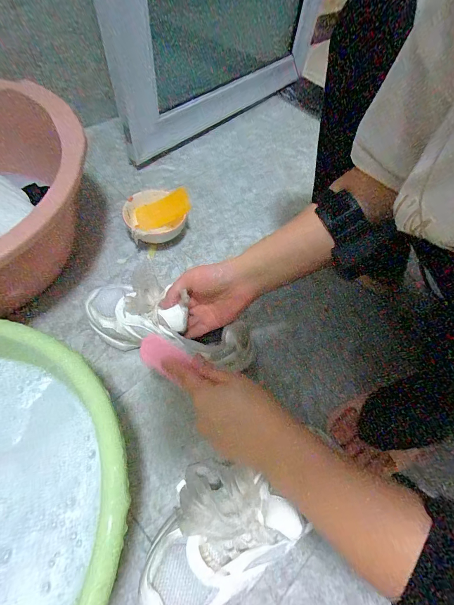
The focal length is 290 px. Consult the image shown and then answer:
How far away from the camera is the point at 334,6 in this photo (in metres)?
0.76

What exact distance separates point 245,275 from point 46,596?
344 millimetres

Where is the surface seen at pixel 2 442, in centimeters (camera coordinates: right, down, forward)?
(-23.6, 14.8, 30.7)

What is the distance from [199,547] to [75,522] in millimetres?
120

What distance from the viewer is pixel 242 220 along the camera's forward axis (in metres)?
0.60

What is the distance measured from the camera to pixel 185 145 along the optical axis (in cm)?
70.1

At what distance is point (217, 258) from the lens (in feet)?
1.79

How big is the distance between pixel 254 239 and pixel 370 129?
31.6 centimetres

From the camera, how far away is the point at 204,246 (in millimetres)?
551

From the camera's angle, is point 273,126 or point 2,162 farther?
point 273,126

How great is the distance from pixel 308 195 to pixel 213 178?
0.716 ft

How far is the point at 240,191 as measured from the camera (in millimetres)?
655

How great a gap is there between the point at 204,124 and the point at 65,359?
0.66m

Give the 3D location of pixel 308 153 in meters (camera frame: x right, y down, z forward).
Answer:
(0.202, -0.368, 0.722)

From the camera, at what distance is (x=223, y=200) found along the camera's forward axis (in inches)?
24.78

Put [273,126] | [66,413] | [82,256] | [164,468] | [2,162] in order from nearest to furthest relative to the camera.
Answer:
1. [66,413]
2. [164,468]
3. [82,256]
4. [2,162]
5. [273,126]

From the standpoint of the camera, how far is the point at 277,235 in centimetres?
33.1

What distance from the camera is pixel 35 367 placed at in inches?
13.52

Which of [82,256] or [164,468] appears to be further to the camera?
[82,256]

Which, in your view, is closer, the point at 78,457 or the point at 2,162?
the point at 78,457

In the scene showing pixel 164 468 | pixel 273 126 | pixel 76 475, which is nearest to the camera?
pixel 76 475

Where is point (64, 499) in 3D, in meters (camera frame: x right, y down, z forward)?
(-0.159, 0.192, 0.285)

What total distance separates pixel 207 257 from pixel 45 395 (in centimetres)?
33.1
